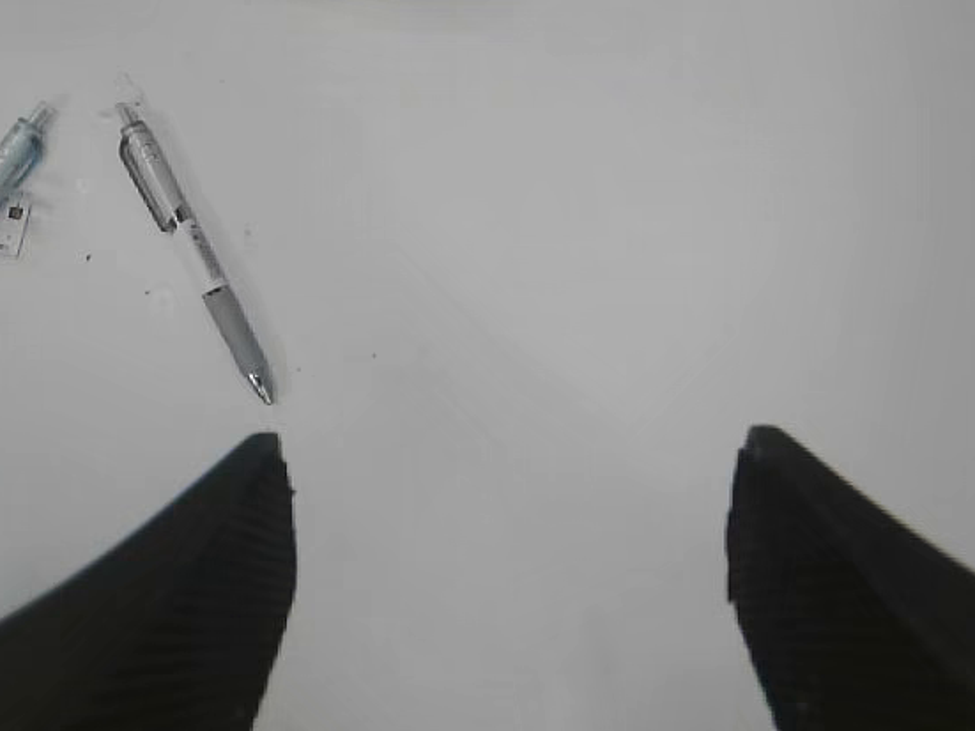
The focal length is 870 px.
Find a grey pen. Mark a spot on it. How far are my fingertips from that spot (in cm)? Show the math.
Where the fingertips would meet: at (508, 455), depth ≈ 12.1 cm
Grey pen: at (142, 154), depth ≈ 38.7 cm
Forward = object depth - fingertip depth = 38.7 - 12.1 = 26.6 cm
Right of the fingertips ≈ -16.4 cm
Down from the fingertips ≈ -7.8 cm
Distance = √(forward² + right² + down²) = √(26.6² + (-16.4)² + (-7.8)²) = 32.2 cm
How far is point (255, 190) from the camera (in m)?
0.400
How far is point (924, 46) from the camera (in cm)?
45.3
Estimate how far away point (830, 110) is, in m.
0.442
